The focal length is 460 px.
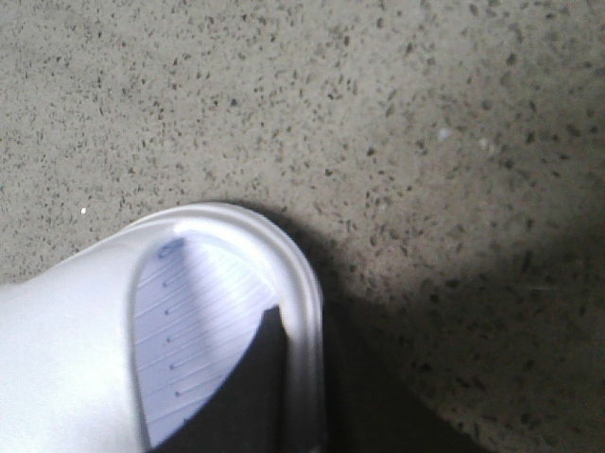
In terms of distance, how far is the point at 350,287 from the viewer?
0.129 m

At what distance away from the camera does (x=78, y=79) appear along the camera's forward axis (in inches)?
8.13

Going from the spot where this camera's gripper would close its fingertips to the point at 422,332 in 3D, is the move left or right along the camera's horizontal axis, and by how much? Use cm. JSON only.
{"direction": "right", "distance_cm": 2.9}

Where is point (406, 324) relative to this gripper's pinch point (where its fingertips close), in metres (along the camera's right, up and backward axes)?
(0.025, 0.004, -0.003)

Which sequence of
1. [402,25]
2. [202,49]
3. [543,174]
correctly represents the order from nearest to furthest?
1. [543,174]
2. [402,25]
3. [202,49]

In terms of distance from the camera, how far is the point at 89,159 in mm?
198

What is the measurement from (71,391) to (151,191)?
3.06 inches

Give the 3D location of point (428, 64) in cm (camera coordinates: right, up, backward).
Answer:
(3.2, 4.0, -12.3)

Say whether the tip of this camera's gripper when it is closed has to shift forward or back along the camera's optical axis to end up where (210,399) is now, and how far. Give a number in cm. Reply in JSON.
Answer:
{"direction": "back", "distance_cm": 4.1}

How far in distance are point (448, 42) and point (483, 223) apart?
0.048m

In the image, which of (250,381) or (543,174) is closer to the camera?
(250,381)

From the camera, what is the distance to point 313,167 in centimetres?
13.9

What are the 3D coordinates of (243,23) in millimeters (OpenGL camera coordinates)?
(-21, 66, -158)

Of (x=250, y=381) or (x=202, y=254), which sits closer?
(x=250, y=381)

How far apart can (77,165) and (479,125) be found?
16.6cm

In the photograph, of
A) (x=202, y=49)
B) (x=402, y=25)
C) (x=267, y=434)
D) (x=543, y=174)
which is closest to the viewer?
(x=267, y=434)

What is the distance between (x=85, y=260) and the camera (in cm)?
13.9

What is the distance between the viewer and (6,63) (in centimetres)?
24.2

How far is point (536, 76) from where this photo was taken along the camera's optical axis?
10.9cm

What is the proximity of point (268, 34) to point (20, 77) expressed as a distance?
0.505 ft

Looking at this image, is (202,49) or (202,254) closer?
(202,254)

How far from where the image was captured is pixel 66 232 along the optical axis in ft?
0.663

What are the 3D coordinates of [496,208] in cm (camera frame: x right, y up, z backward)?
(4.6, 0.2, -11.1)

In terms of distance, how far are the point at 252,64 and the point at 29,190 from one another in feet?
0.448

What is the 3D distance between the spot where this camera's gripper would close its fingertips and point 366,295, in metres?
0.021

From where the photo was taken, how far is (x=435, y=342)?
4.56 inches

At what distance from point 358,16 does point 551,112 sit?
6.0 centimetres
